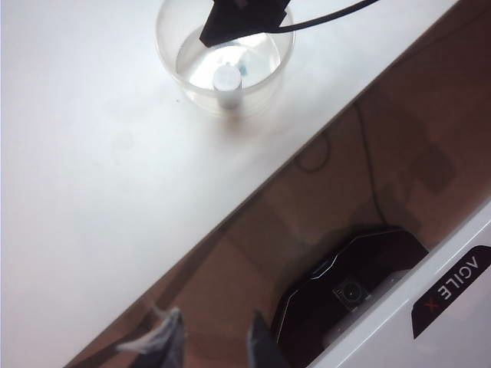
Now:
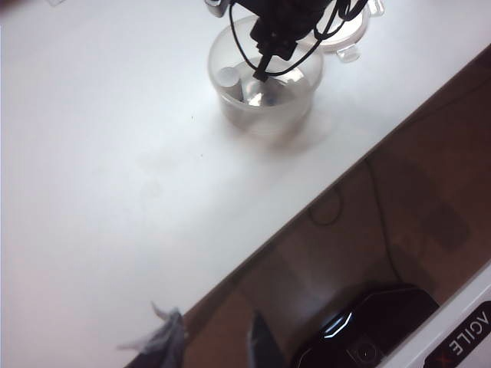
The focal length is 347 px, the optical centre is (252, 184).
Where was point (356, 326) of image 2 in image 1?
[342, 268]
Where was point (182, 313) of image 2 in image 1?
[166, 270]
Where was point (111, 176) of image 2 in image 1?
[78, 127]
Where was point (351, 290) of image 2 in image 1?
[338, 233]
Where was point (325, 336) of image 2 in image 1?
[312, 278]
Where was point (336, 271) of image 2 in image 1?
[323, 216]
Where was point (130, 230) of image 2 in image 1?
[104, 186]
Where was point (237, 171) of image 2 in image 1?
[218, 118]
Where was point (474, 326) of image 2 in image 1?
[463, 271]
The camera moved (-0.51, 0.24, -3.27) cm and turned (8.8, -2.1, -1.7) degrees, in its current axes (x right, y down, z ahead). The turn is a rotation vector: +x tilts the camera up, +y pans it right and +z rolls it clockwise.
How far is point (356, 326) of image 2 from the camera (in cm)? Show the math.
Same point in image 1: (342, 268)
Lens distortion: small
Corrected for the turn = (342, 268) rotated by (-8.8, 2.1, 1.7) degrees = (357, 331)
Parallax in y = 331 - 326 = 5 px, too small to triangulate
Estimated depth ≈ 96.6 cm
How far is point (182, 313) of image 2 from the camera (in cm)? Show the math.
Same point in image 1: (166, 270)
Lens distortion: small
Corrected for the turn = (166, 270) rotated by (-8.8, 2.1, 1.7) degrees = (172, 326)
Parallax in y = 326 - 313 = 13 px
Pixels from centre = 326 - 184 = 142 px
Depth = (focal length * move down - pixels from centre * move ahead) / parallax = (347 * 0.24 - 142 * (-3.27)) / 13 = (83.28 - (-464.34)) / 13 = 547.62 / 13 = 42.1 cm
